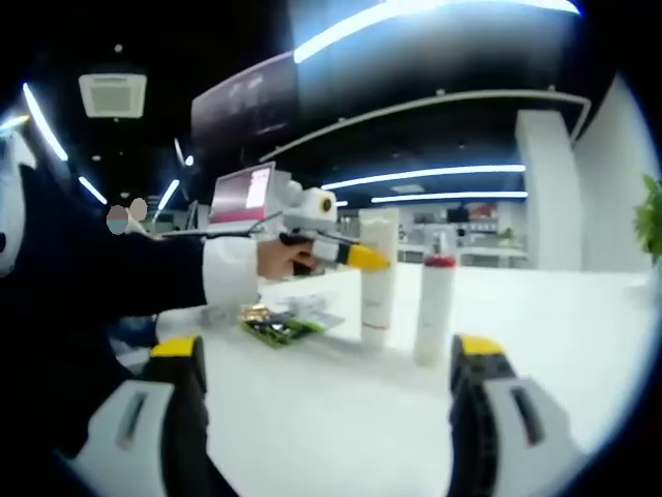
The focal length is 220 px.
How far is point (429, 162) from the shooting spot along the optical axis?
4007 mm

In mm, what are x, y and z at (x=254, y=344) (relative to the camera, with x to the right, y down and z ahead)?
(-107, 143, 280)

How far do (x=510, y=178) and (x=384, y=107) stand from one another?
3.609 m

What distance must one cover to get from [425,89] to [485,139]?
1.575 meters

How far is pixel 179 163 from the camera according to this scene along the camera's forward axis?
3.860 ft

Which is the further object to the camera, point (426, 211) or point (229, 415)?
point (426, 211)

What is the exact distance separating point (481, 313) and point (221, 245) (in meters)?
0.505

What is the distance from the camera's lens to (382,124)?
3.028 m

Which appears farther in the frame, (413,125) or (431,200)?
(431,200)

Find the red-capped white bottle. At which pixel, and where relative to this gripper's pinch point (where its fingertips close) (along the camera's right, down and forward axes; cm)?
(434,311), offset (10.7, 1.7, 8.6)

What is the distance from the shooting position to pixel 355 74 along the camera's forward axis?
6.348 feet

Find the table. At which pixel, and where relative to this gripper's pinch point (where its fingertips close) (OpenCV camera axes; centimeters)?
(341, 414), offset (0.0, 9.4, 2.2)

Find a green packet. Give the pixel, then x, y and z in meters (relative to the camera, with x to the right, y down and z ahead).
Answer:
(274, 326), at (-0.092, 0.136, 0.341)

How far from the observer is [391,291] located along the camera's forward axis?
26.7 centimetres

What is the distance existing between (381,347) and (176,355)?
0.876ft

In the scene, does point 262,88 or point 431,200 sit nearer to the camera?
point 262,88

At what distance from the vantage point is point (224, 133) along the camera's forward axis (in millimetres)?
745

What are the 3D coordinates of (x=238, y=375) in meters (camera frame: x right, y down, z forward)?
(-0.103, 0.147, 0.199)

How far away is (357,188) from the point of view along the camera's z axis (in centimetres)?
564.2

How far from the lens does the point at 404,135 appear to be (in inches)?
126.22
